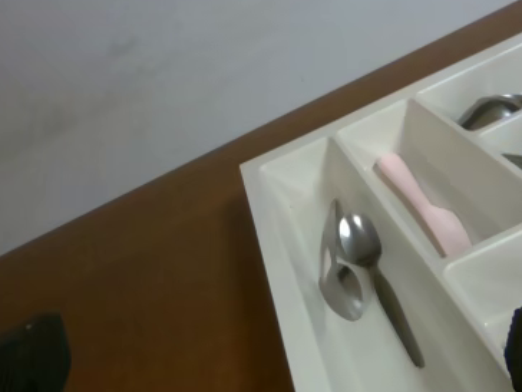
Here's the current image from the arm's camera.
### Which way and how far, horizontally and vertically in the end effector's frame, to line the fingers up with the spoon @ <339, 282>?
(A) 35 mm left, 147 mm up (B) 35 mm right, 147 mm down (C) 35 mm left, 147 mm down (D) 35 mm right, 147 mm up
(B) 35 mm right, 147 mm down

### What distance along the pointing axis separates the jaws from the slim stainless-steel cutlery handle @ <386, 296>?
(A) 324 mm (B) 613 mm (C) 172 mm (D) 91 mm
(C) 172 mm

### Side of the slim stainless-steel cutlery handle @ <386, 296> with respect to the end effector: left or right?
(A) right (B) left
(A) right

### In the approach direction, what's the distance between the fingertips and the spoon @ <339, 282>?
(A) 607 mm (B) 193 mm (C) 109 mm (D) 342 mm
(B) 193 mm

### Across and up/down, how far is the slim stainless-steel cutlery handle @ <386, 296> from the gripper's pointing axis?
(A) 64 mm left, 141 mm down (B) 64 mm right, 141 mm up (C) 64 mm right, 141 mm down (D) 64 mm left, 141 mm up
(C) 64 mm right, 141 mm down

